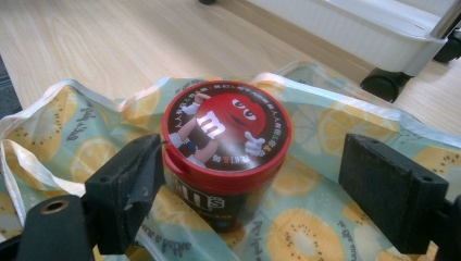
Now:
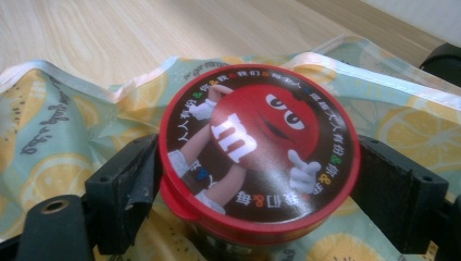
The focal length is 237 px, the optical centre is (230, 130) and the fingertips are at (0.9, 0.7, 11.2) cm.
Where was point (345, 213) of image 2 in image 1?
[301, 193]
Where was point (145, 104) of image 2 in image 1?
[143, 113]
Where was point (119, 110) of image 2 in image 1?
[122, 118]
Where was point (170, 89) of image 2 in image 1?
[164, 101]
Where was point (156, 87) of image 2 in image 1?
[152, 100]
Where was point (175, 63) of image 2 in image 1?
[168, 82]
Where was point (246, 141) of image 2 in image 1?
[218, 126]
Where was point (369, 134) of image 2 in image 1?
[312, 130]
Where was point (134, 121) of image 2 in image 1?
[135, 126]
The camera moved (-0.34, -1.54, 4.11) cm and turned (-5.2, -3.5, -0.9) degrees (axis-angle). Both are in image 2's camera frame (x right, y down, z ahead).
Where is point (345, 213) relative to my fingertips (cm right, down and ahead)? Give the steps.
Match in image 1: (301, 193)
Lens distortion: small
Corrected for the turn = (301, 193) rotated by (5.2, 3.5, 0.9) degrees = (315, 173)
Parallax in y = 173 - 213 = -40 px
Pixels from centre = 173 - 130 = 43 px
Depth = (focal length · move down - pixels from centre · move ahead) / parallax = (237 · (-1.54) - 43 · 4.11) / (-40) = (-364.98 - 176.73) / (-40) = -541.71 / (-40) = 13.5 cm
Right of the camera = (x - centre x) · depth / focal length = (345 - 230) · 13.5 / 237 = 6.6 cm
Down from the camera = (y - centre y) · depth / focal length = (213 - 130) · 13.5 / 237 = 4.7 cm
From the fingertips = (right, down, depth) - fingertips = (6.6, 4.7, 13.5) - (0.9, 0.7, 11.2) = (5.7, 4.0, 2.3) cm
Between the fingers? no
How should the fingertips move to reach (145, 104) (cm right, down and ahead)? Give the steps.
Match in image 1: (143, 113)
Lens distortion: small
Corrected for the turn = (143, 113) rotated by (5.2, 3.5, 0.9) degrees = (159, 90)
Parallax in x = 159 - 145 = 14 px
Pixels from centre = 159 - 230 = -71 px
Depth = (focal length · move right - pixels from centre · move ahead) / parallax = (237 · (-0.34) - (-71) · 4.11) / 14 = (-80.58 - (-291.81)) / 14 = 211.23 / 14 = 15.1 cm
Right of the camera = (x - centre x) · depth / focal length = (145 - 230) · 15.1 / 237 = -5.4 cm
Down from the camera = (y - centre y) · depth / focal length = (104 - 130) · 15.1 / 237 = -1.7 cm
From the fingertips = (right, down, depth) - fingertips = (-5.4, -1.7, 15.1) - (0.9, 0.7, 11.2) = (-6.3, -2.4, 3.9) cm
Between the fingers? no
